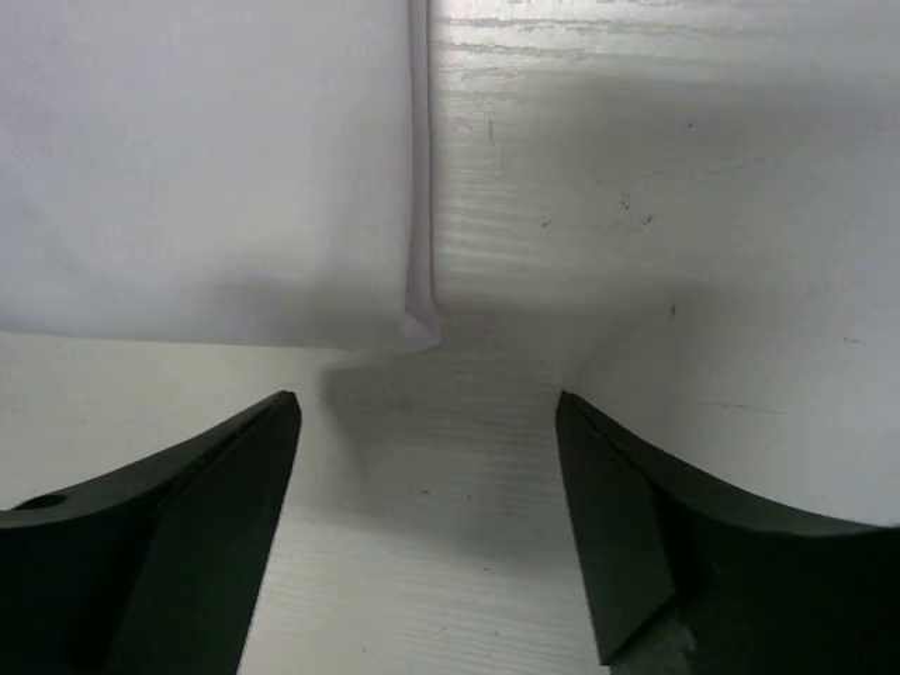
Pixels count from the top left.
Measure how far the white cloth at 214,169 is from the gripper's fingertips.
3.3 inches
